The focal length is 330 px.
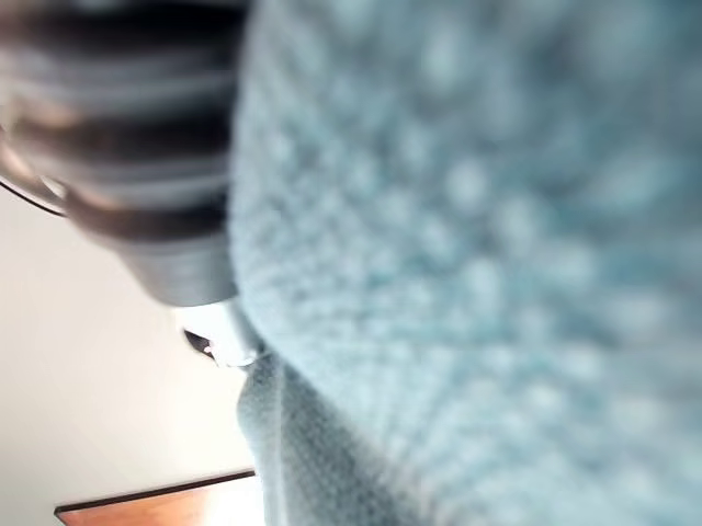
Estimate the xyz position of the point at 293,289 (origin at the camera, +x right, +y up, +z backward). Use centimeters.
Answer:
(-1.0, -0.3, -6.5)

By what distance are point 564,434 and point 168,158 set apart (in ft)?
0.298

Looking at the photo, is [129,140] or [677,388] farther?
[129,140]

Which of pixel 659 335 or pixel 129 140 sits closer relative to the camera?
pixel 659 335

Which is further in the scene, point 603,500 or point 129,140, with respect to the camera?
point 129,140

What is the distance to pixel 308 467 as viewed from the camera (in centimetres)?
7.3

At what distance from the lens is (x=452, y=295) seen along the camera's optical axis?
4.3 cm

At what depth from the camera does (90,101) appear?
0.060 m

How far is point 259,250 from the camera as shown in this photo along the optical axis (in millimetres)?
68

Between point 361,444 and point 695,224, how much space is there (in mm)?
59

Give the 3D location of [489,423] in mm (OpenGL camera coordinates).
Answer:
(20, -20, -44)

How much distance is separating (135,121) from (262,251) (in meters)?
0.035

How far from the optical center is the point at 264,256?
68 millimetres

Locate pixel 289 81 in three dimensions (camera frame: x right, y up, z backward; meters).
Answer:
(-0.007, 0.027, -0.046)

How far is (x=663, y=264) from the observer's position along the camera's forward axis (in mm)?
31

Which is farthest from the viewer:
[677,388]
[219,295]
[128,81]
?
[219,295]

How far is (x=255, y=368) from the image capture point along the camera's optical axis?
11.9cm

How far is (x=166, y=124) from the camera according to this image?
6.6 centimetres

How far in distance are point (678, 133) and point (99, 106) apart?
0.290ft

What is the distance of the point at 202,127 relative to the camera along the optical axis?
0.068m

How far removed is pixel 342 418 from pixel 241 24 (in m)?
0.073

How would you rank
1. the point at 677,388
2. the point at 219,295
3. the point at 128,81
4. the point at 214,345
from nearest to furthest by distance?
the point at 677,388
the point at 128,81
the point at 219,295
the point at 214,345

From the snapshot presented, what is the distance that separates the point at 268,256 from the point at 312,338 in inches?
0.74
